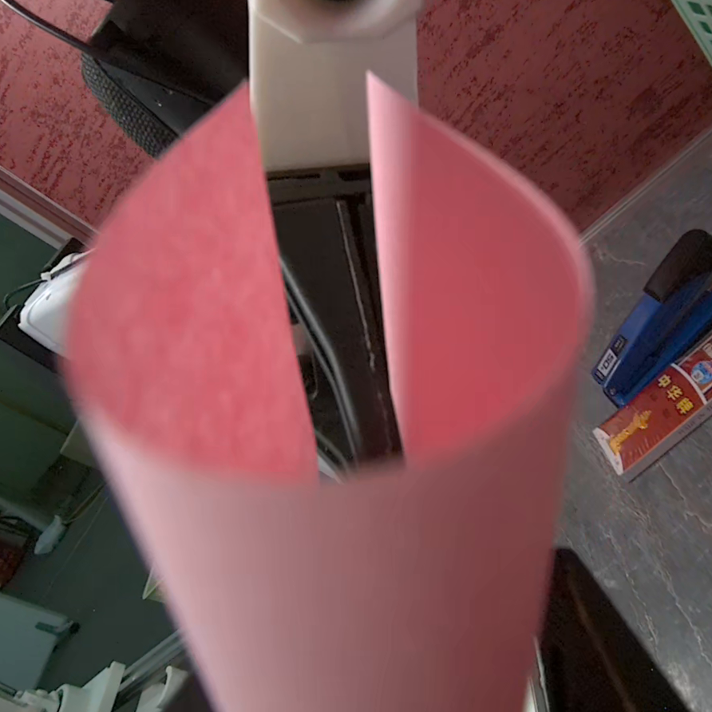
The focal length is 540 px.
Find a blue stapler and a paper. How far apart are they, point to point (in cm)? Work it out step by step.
Blue stapler: at (698, 281), depth: about 43.8 cm
Paper: at (320, 687), depth: about 4.4 cm
Offset in the image plane: about 24.1 cm
Depth offset = 43.8 - 4.4 = 39.4 cm
Total distance = sqrt(offset in the image plane^2 + depth offset^2) = sqrt(24.1^2 + 39.4^2) = 46.2 cm
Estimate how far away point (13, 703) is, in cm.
83.0
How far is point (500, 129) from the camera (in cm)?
65.5
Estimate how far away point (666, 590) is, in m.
0.368
